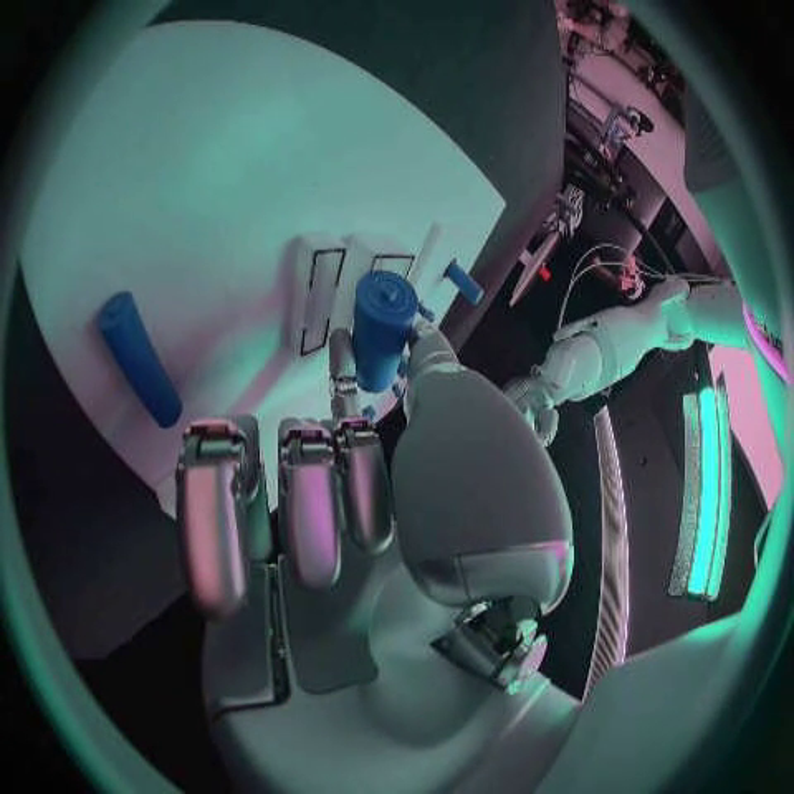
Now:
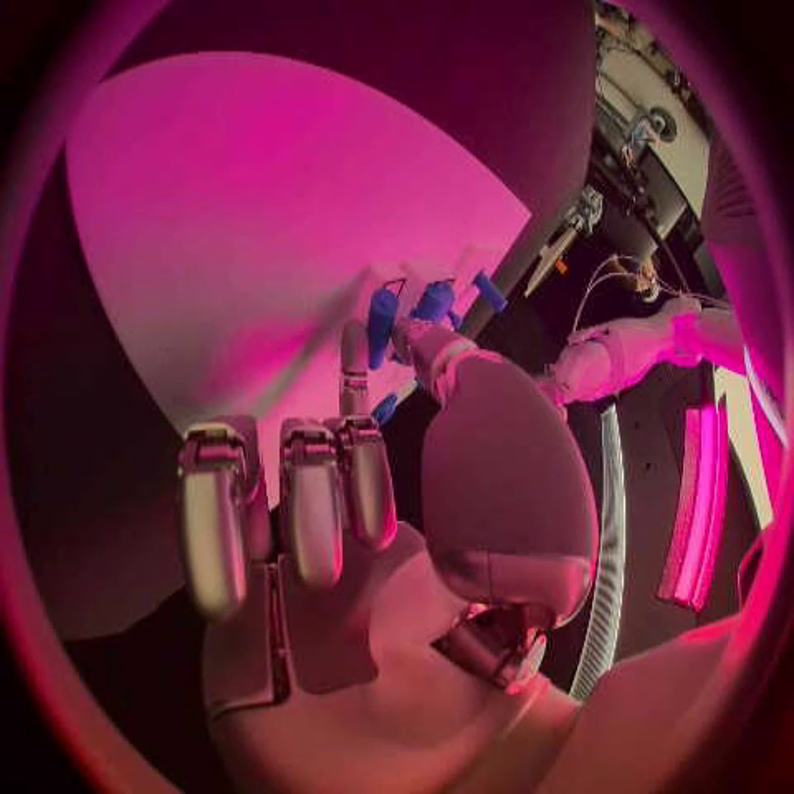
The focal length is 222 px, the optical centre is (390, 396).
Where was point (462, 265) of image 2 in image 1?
[428, 247]
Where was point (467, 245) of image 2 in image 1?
[433, 226]
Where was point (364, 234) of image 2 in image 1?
[295, 195]
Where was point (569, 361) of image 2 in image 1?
[556, 359]
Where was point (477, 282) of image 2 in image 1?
[450, 272]
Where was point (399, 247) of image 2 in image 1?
[344, 216]
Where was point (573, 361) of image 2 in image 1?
[560, 358]
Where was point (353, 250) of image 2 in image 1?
[282, 215]
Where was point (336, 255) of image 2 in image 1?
[262, 220]
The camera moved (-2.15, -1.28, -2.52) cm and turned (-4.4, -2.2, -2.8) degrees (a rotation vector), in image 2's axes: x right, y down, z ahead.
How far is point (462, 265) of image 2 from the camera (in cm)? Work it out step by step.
Match in image 1: (428, 247)
Lens distortion: too large to triangulate
Depth ≈ 19.2 cm
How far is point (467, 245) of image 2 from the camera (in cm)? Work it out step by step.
Match in image 1: (433, 226)
Lens distortion: too large to triangulate
Depth ≈ 17.3 cm
